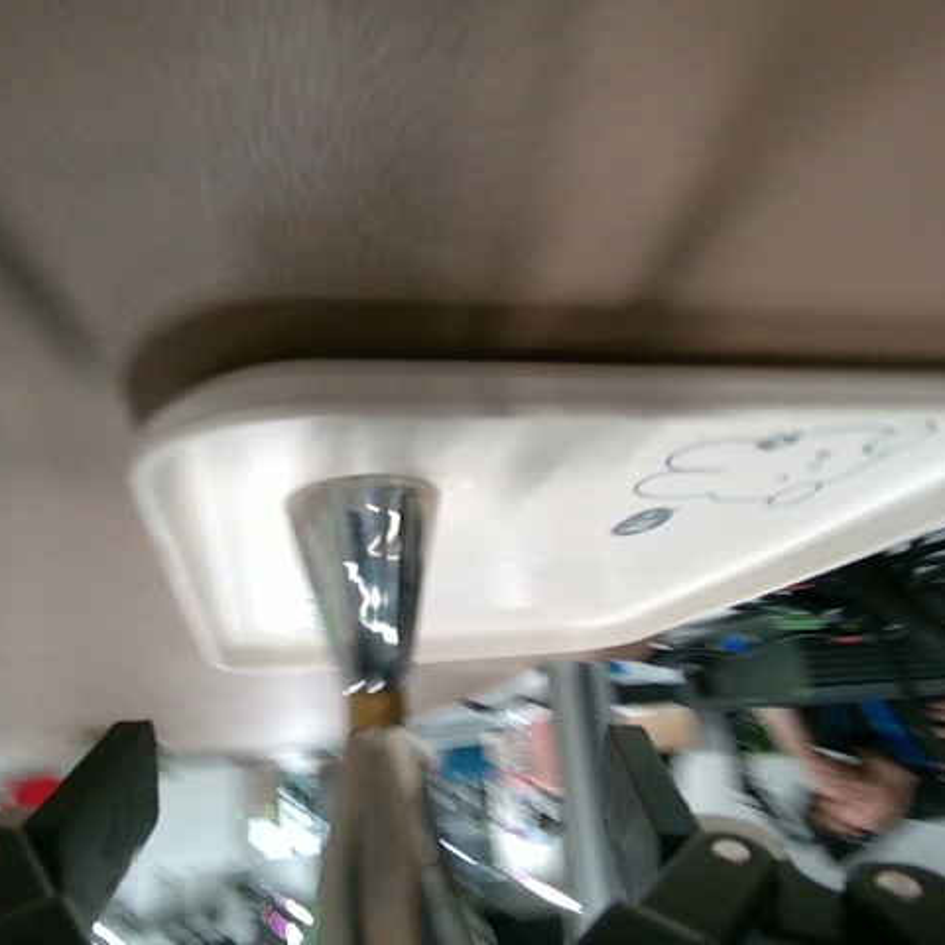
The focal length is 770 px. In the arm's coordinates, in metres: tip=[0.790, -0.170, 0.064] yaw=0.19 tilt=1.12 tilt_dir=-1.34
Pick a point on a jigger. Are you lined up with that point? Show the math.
Jigger: at (363, 526)
Going straight down, the gripper lands at: (379, 769)
Error right in the picture ~ 0.000 m
Error up in the picture ~ 0.006 m
Picture right, in the arm's axes = (cos(yaw), sin(yaw)) = (cos(0.19), sin(0.19)) = (0.982, 0.189)
Picture up, in the arm's axes = (-sin(yaw), cos(yaw)) = (-0.189, 0.982)
Move = error right * picture right + error up * picture up = 0.000 * (0.982, 0.189) + 0.006 * (-0.189, 0.982) = (-0.001, 0.006) m
New position = tip + move = (0.790, -0.170) + (-0.001, 0.006) = (0.789, -0.164) m
Length of the move = sqrt((-0.001)**2 + 0.006**2) = 0.006 m
Lined up (within 0.02 m)? 0.006 < 0.02, so yes
